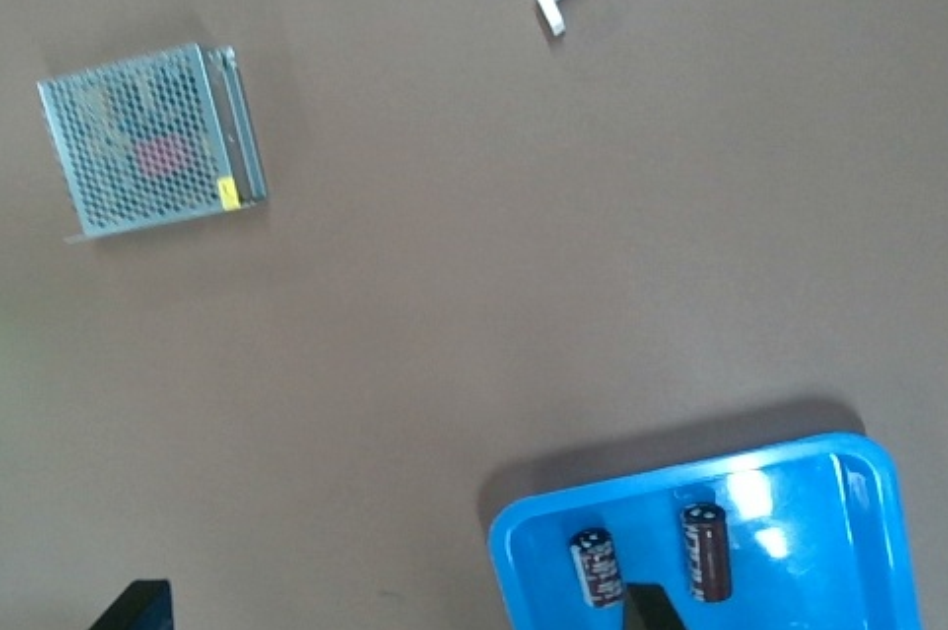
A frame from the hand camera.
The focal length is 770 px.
Question: Which sideways direction, right or left, would bring the gripper nearer to the dark maroon cylindrical electrolytic capacitor located at (x=704, y=518) as the camera sees it?
Answer: right

Question: From the camera's perspective, should a hand pushing the dark maroon cylindrical electrolytic capacitor located at (x=704, y=518) sideways toward the gripper start on its left or right side?
Answer: right

